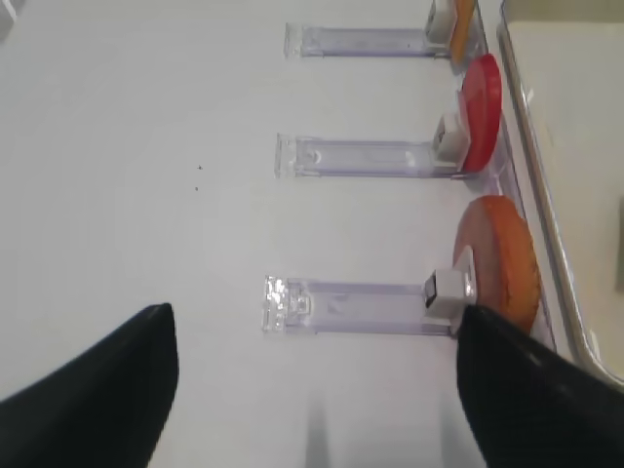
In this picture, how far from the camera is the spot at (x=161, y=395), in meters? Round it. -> 0.11 m
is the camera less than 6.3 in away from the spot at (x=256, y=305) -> no
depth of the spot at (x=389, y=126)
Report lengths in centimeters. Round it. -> 41 cm
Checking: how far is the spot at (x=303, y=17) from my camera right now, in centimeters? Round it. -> 48 cm
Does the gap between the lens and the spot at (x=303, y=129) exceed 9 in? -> yes
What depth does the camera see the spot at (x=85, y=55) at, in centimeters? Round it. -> 46 cm
